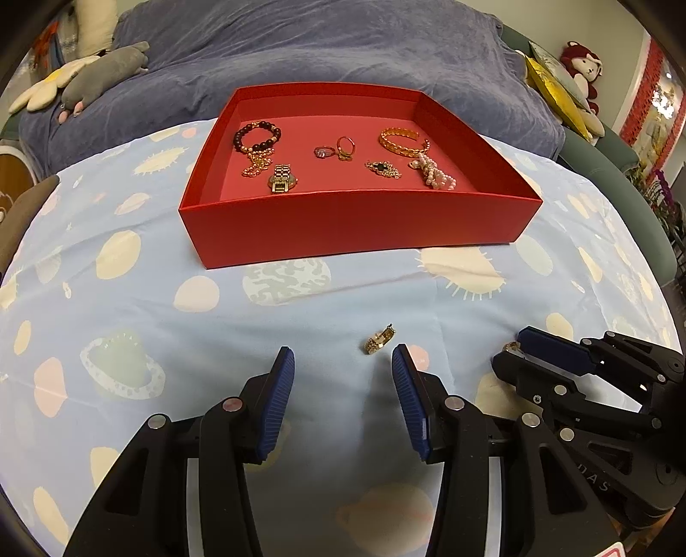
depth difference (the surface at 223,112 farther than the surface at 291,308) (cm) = 4.1
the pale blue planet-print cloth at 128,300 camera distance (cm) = 12.7
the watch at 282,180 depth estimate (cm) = 18.5
